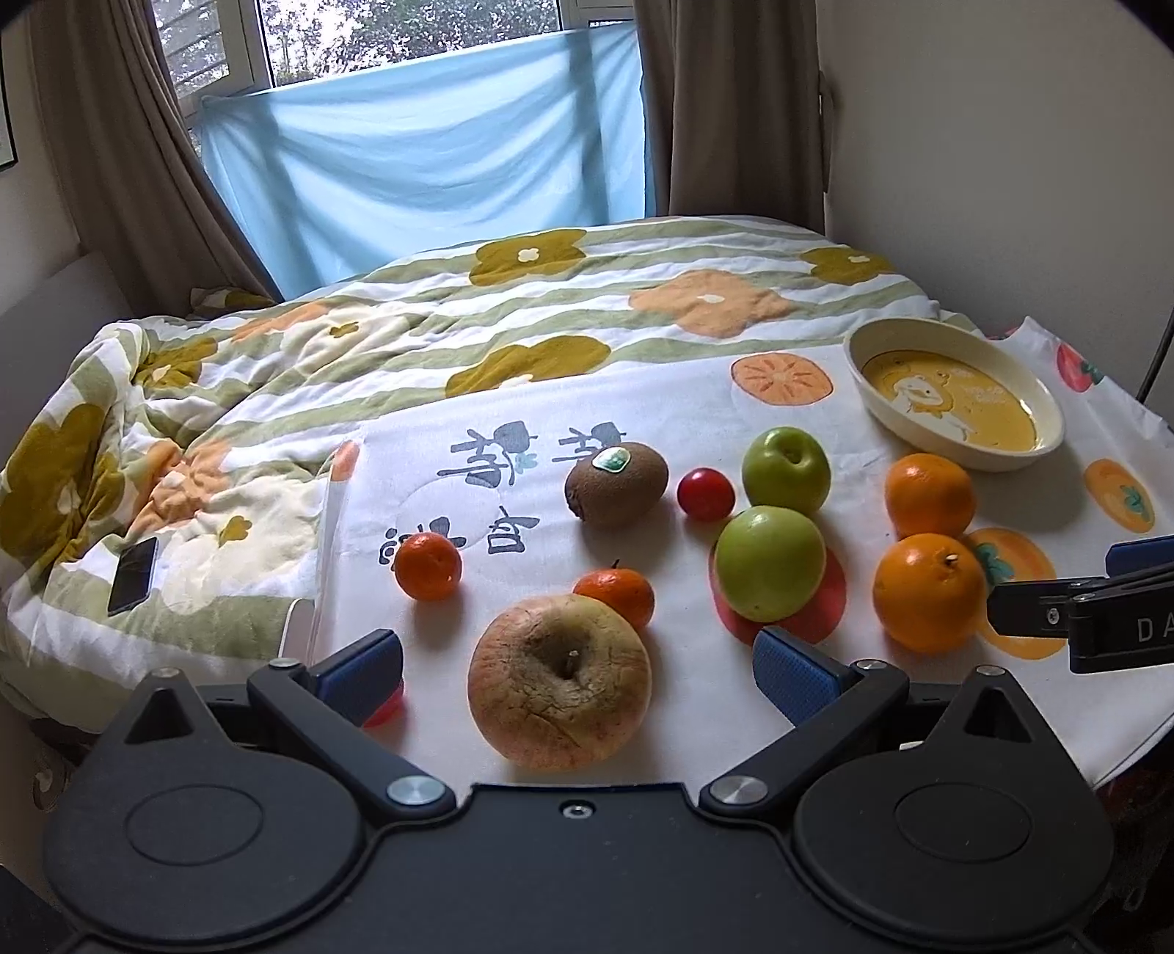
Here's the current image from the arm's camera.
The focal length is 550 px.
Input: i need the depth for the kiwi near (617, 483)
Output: Maybe 29.1 cm.
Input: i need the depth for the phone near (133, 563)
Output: Maybe 59.0 cm.
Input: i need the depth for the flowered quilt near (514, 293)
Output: Maybe 101.5 cm.
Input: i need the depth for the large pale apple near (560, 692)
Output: Maybe 18.4 cm.
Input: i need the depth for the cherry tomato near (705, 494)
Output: Maybe 29.6 cm.
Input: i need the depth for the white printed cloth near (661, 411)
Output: Maybe 38.9 cm.
